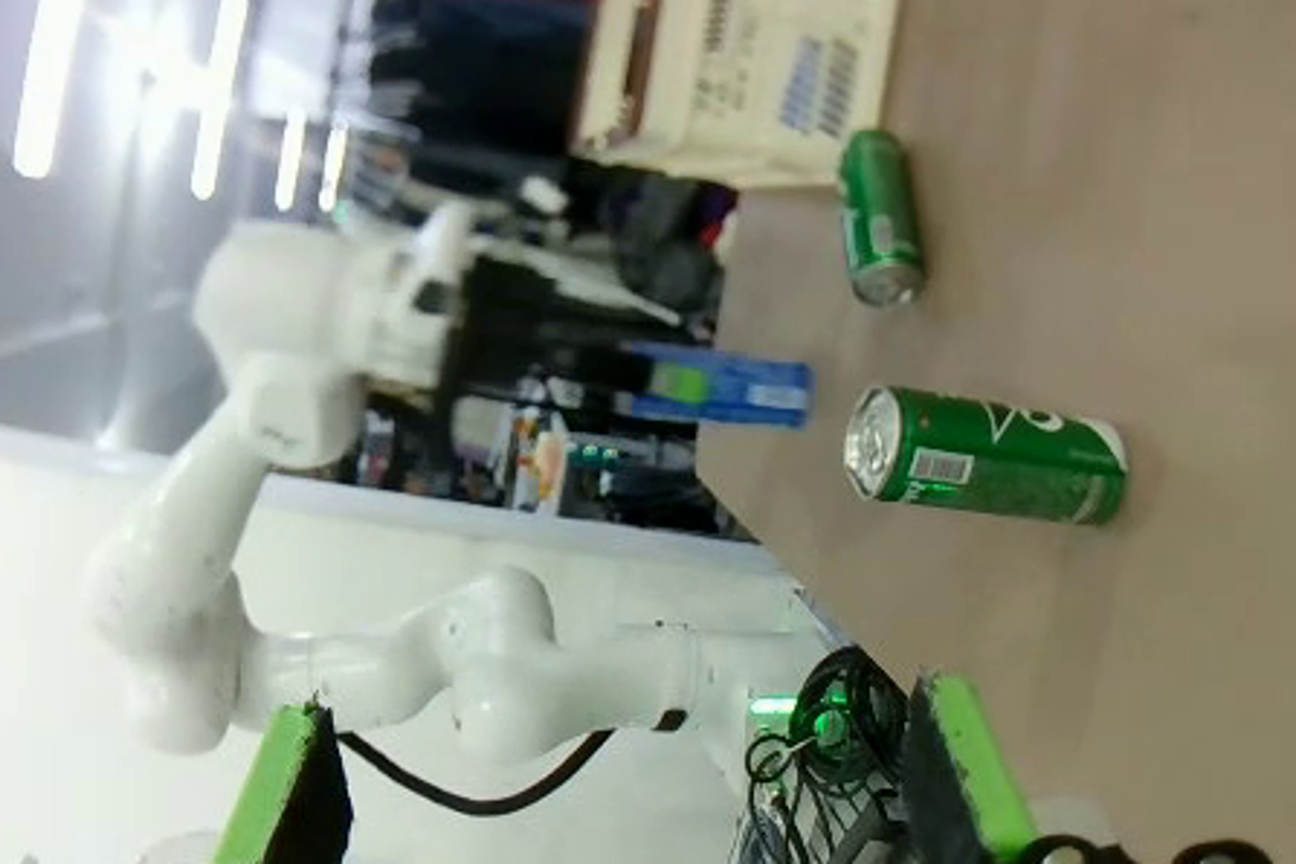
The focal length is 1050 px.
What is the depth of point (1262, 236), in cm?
37.8
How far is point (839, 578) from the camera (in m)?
0.759
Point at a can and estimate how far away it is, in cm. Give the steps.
Location: (917, 447)
Edges: (979, 512), (992, 403)
Size in the image = sqrt((992 - 979)^2 + (512 - 403)^2) = 110 px
True size: about 4.9 cm
Depth = focal length * true size / size in the image = 1050 * 4.9 / 110 = 46.8 cm
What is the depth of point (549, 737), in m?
0.962
